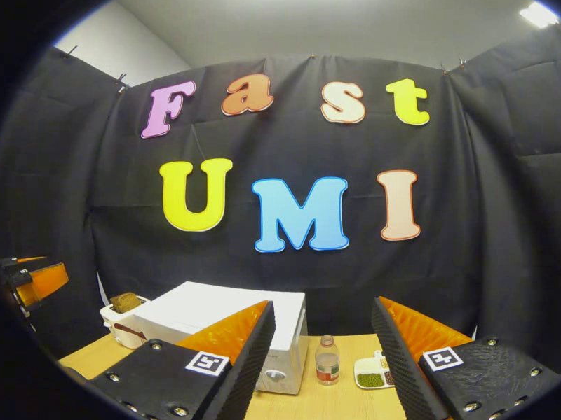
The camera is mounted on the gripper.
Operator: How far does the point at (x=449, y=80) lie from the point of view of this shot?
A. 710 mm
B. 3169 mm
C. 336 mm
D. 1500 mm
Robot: A. 710 mm
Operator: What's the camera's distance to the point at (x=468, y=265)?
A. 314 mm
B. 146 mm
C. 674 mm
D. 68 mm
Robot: C. 674 mm
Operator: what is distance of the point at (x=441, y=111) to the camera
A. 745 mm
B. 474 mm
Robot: A. 745 mm
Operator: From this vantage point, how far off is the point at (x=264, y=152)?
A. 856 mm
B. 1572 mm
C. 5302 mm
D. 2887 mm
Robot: A. 856 mm
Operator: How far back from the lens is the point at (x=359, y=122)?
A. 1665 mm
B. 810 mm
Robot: B. 810 mm
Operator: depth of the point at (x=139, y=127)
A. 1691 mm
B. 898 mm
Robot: B. 898 mm
